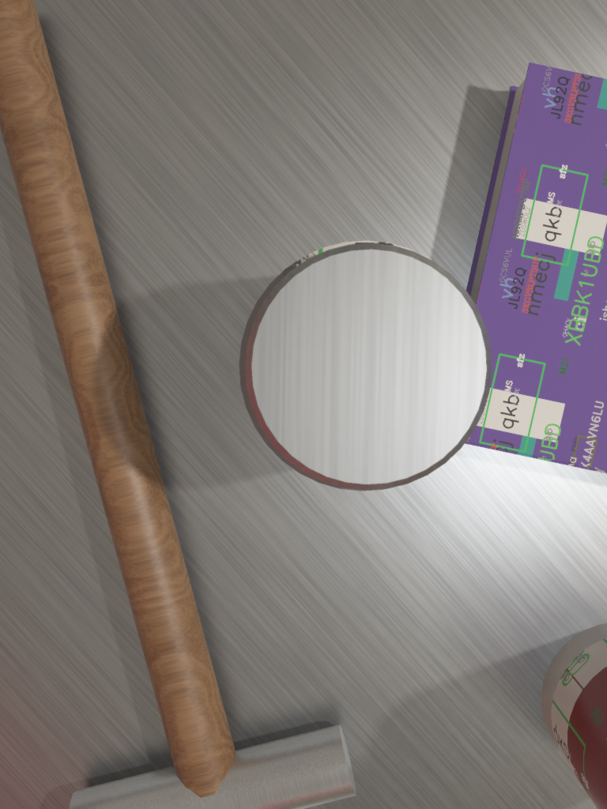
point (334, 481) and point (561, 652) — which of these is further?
point (561, 652)

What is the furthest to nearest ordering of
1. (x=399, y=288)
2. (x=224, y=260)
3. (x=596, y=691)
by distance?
(x=224, y=260) > (x=596, y=691) > (x=399, y=288)

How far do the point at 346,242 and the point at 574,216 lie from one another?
107mm

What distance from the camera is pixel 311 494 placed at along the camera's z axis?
355 millimetres

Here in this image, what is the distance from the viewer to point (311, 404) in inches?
9.59

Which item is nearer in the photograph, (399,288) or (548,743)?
(399,288)

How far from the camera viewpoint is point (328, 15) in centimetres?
34.4

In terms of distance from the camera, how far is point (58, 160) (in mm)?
325

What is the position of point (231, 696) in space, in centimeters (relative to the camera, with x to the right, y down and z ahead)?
(-3.0, 12.0, 36.0)

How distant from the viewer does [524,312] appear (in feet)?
1.058

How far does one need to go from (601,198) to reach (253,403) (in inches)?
6.42

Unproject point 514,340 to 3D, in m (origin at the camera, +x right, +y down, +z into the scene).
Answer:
(0.078, -0.024, 0.323)

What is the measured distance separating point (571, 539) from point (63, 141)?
25.4 cm

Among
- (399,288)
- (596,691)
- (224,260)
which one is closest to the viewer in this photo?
(399,288)

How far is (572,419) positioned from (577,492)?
4.4 centimetres

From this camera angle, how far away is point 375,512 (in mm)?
355

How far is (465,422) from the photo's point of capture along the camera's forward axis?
24.4 centimetres

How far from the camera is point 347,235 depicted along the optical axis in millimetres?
349

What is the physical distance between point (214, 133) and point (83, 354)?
10.3 cm

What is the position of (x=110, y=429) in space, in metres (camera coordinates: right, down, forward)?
(-0.073, 0.009, 0.328)

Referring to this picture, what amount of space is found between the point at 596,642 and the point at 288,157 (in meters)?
0.227

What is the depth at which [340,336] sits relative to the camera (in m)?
0.243
